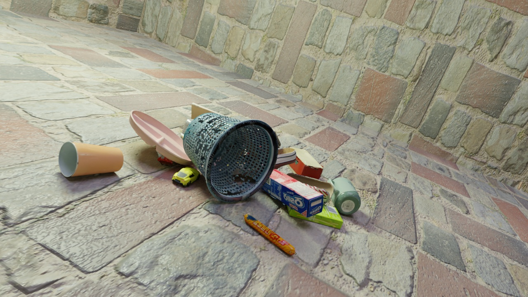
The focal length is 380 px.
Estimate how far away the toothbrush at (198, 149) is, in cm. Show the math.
Edges: (199, 131), (199, 169)
Actual size across the view ≈ 11.6 cm
Apparent size = 169 - 131 = 38 px
Distance = focal length * actual size / apparent size = 380 * 11.6 / 38 = 116.0 cm
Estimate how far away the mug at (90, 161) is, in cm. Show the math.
Edges: (58, 159), (123, 159)
Actual size across the view ≈ 14.9 cm
Apparent size = 123 - 58 = 65 px
Distance = focal length * actual size / apparent size = 380 * 14.9 / 65 = 87.1 cm
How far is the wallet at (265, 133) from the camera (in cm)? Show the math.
Edges: (238, 129), (279, 148)
Actual size across the view ≈ 14.6 cm
Apparent size = sqrt((279 - 238)^2 + (148 - 129)^2) = 45 px
Distance = focal length * actual size / apparent size = 380 * 14.6 / 45 = 123.3 cm
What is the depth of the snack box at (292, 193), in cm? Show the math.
Edges: (267, 179), (322, 209)
Actual size across the view ≈ 17.3 cm
Apparent size = sqrt((322 - 267)^2 + (209 - 179)^2) = 63 px
Distance = focal length * actual size / apparent size = 380 * 17.3 / 63 = 104.3 cm
